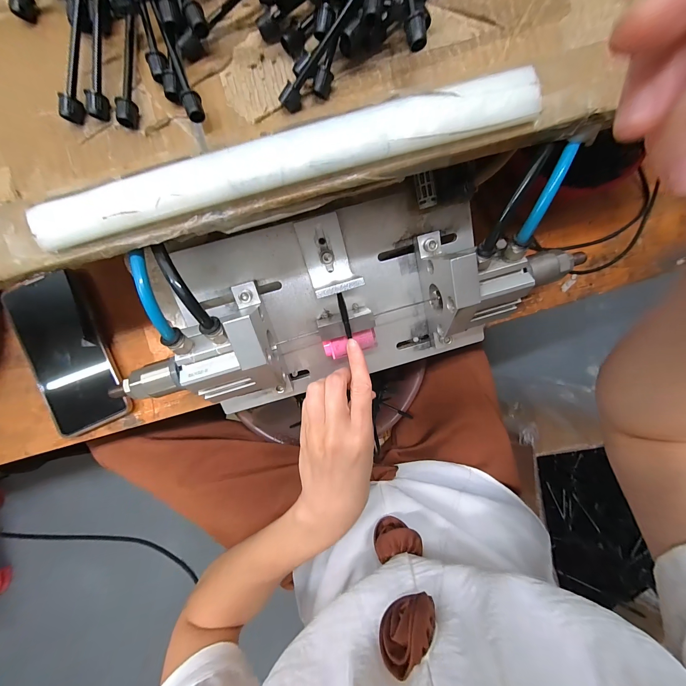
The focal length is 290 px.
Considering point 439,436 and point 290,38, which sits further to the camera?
point 439,436

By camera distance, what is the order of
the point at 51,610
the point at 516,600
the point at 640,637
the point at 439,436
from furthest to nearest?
the point at 51,610 > the point at 439,436 > the point at 516,600 > the point at 640,637

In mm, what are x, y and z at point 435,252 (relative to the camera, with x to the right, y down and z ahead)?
(82, -81, 258)

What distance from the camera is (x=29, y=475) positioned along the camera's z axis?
108.6 centimetres

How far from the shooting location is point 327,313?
27.2cm

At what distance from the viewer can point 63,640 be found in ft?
4.459

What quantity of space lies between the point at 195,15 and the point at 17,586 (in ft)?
7.073

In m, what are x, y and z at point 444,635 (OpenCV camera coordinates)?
(0.071, 0.205, 0.202)

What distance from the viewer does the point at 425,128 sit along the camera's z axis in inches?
6.19

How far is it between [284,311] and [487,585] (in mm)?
265

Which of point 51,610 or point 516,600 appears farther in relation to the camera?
point 51,610

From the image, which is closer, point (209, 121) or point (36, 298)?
point (209, 121)

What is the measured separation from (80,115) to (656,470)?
1.490ft

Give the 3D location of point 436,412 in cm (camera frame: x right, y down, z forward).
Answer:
(14.6, 10.8, 45.2)

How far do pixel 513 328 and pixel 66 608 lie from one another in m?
2.327

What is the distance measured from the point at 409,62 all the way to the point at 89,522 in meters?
1.784

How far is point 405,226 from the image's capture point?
0.260 meters

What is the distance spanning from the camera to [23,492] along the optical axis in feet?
3.528

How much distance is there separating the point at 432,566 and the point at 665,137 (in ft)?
0.999

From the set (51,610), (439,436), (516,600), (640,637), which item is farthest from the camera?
(51,610)

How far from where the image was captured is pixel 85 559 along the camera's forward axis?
1.441 m

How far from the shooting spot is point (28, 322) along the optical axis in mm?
304

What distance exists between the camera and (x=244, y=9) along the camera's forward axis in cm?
16.9
